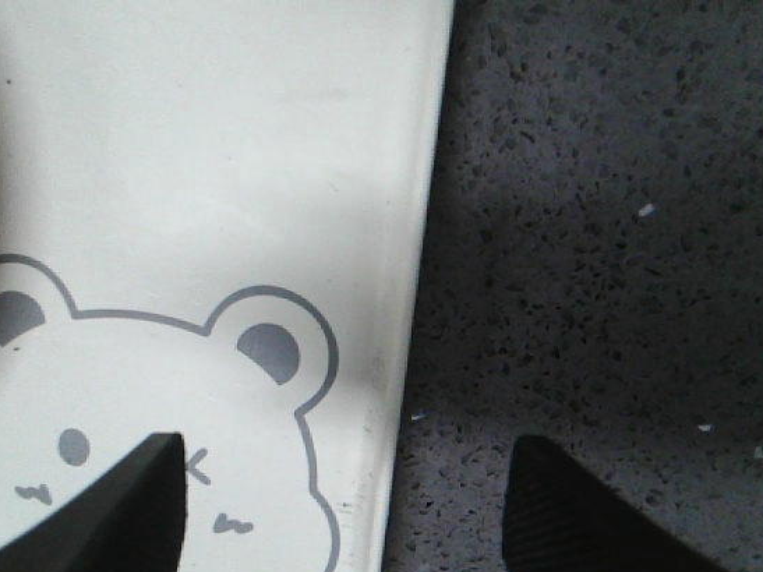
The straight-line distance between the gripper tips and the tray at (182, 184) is 8.6 cm.
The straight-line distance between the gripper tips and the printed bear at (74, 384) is 9.8 cm.
